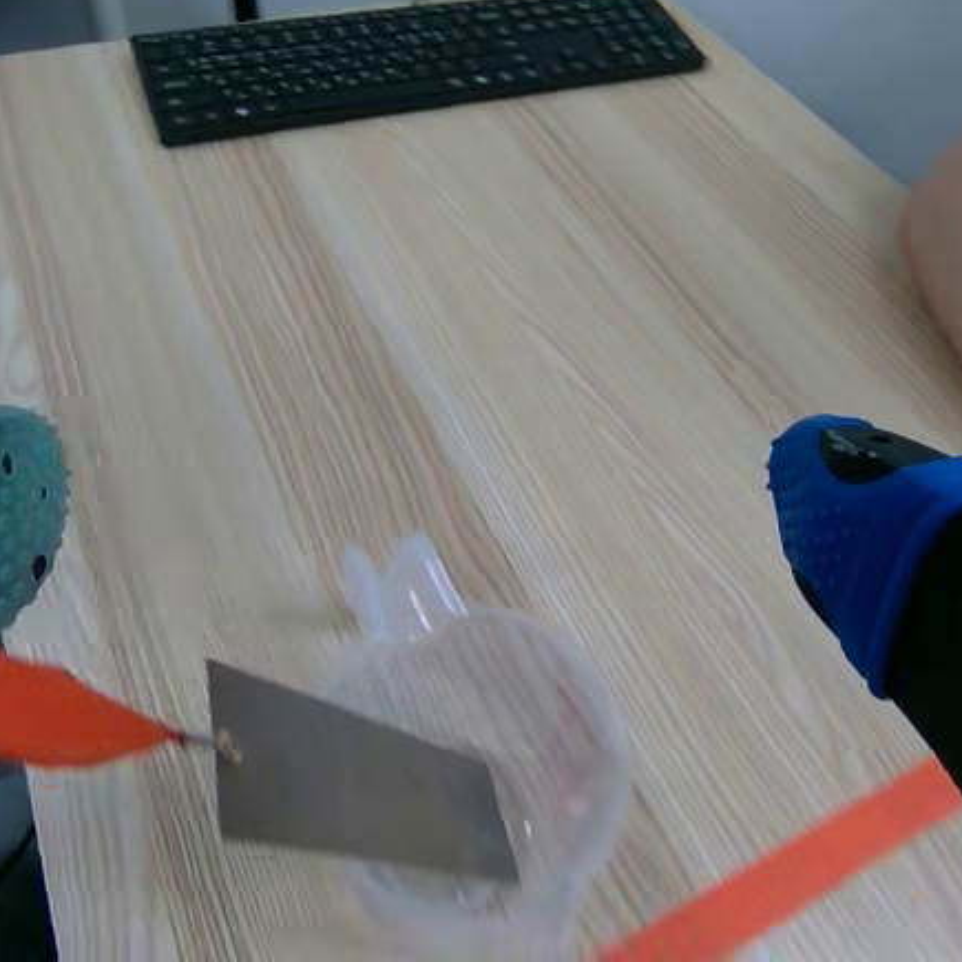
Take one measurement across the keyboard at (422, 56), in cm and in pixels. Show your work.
True span ≈ 40.7 cm
Opposite edges: (143, 93), (676, 24)
Span in the image = √((676 − 143)² + (93 − 24)²) = 537 px
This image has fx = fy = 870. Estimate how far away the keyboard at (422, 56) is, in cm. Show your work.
Distance = focal length × true span / span in the image = 870 × 40.7 / 537 = 65.9 cm
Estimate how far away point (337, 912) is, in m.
0.29
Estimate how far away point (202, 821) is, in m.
0.31
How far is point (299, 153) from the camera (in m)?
0.56
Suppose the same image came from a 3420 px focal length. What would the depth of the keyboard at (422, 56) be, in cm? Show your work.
Distance = focal length × true span / span in the image = 3420 × 40.7 / 537 = 259.2 cm
